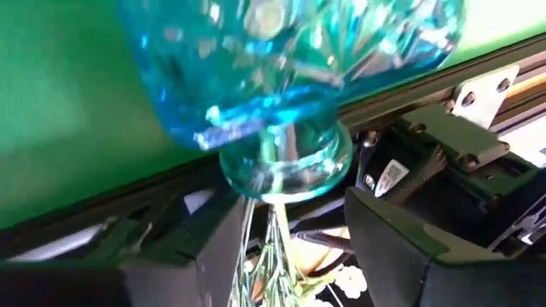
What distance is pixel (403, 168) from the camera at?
13.7 cm

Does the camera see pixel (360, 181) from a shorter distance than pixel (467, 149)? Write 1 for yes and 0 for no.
0

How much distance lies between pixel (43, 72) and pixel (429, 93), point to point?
16.2 cm

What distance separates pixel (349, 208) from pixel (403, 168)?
5.1 cm

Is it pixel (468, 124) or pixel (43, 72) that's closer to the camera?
pixel (43, 72)

